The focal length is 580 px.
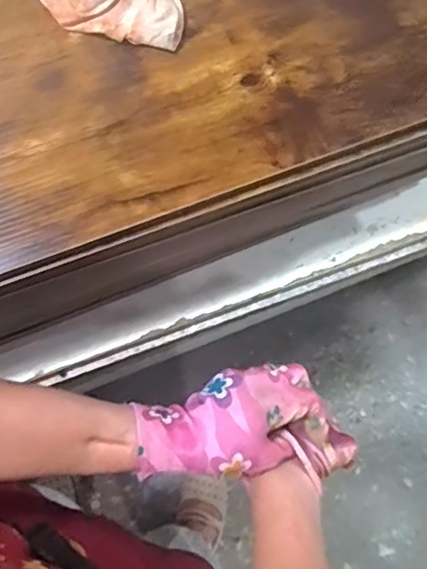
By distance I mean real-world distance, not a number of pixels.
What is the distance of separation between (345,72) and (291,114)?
5.7 centimetres

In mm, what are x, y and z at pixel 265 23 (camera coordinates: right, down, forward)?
(42, -210, 438)

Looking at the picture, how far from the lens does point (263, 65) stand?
0.426 m

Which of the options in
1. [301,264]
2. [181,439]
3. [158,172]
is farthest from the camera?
[301,264]

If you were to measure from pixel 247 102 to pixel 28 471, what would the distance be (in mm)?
303

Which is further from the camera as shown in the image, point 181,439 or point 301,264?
point 301,264

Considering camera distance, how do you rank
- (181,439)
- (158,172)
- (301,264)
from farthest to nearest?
(301,264) > (181,439) > (158,172)

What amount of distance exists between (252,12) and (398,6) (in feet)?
0.390

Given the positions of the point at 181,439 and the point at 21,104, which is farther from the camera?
the point at 181,439

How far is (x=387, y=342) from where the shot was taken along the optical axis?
147.2cm

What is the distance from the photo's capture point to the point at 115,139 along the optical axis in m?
0.406

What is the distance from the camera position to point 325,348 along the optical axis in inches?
57.70

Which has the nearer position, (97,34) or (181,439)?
(97,34)

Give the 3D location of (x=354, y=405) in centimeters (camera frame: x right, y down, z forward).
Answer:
(33.1, 27.3, 144.4)

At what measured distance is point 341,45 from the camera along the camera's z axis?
426 millimetres

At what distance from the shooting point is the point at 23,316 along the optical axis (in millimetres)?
508

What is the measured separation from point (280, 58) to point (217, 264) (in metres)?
0.231

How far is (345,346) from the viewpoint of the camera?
146.5cm

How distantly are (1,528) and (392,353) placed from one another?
47.71 inches

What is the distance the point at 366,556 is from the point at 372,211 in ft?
3.288

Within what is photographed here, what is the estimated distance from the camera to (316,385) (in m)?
1.451

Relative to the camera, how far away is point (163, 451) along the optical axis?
1.495ft

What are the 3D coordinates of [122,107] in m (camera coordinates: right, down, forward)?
(-0.068, -0.132, 0.411)
